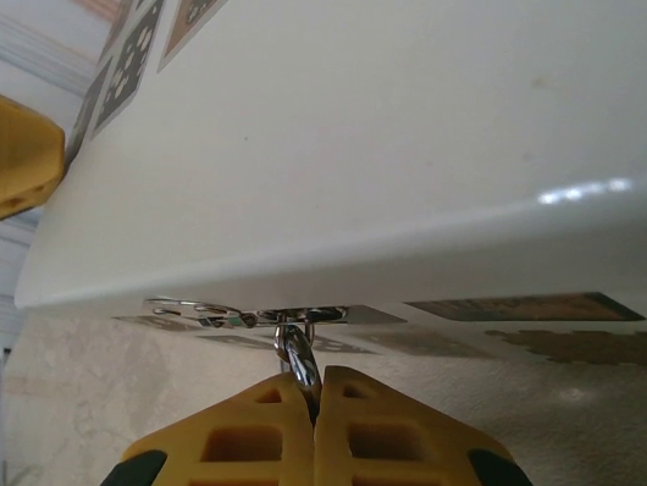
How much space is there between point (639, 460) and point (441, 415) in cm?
4.2

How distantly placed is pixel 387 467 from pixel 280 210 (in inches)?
1.40

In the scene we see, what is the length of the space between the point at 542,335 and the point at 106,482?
6.3cm

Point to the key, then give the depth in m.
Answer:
(299, 352), 0.089 m

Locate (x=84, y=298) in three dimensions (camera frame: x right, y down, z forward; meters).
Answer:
(-0.049, 0.011, 0.097)

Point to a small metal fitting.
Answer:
(294,316)

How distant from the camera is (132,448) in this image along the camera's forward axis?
0.066m

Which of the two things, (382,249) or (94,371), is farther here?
(94,371)

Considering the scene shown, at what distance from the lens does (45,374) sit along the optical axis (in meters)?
0.428

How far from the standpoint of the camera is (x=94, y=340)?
0.351m

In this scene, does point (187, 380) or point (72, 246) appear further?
point (187, 380)

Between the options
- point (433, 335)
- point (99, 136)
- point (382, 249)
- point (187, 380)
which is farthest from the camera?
point (187, 380)

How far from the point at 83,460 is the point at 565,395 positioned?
290mm

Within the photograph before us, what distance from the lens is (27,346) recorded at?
0.530 meters

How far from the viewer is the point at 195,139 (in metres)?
0.075

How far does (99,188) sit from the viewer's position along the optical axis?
0.109 meters

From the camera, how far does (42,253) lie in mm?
134

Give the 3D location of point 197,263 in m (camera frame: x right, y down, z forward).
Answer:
(-0.017, 0.003, 0.064)

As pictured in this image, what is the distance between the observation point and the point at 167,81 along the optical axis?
0.094m
